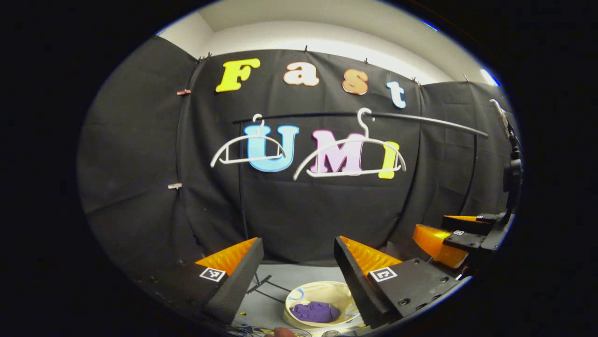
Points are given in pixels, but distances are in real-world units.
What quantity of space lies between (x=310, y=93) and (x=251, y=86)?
0.381 m

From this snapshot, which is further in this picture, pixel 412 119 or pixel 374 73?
pixel 374 73

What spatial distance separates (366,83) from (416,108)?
518mm

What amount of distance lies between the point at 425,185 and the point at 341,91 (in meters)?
1.039

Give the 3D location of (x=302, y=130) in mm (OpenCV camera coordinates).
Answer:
(20, -275, 857)

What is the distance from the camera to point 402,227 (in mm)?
1001

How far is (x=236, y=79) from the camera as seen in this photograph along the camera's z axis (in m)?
0.741

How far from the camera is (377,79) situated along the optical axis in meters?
0.823

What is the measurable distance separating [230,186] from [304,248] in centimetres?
75.1

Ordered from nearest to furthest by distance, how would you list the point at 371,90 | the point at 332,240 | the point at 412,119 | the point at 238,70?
the point at 412,119
the point at 238,70
the point at 371,90
the point at 332,240

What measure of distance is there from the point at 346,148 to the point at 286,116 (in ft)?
1.816

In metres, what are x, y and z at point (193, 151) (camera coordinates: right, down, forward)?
(-0.699, -0.145, 0.805)

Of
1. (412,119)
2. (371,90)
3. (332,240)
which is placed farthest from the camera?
(332,240)

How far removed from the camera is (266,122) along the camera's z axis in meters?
0.831

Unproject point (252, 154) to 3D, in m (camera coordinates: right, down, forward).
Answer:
(-0.282, -0.112, 0.859)

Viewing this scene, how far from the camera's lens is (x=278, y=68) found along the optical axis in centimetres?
76.8

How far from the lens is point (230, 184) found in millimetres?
887

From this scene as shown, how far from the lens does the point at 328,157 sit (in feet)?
2.944

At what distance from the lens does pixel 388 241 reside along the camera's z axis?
3.574 ft

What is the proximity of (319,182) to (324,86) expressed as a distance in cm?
71.8

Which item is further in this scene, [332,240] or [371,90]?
[332,240]

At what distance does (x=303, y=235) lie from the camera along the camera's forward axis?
3.197 feet

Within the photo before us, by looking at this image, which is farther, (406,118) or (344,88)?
(344,88)
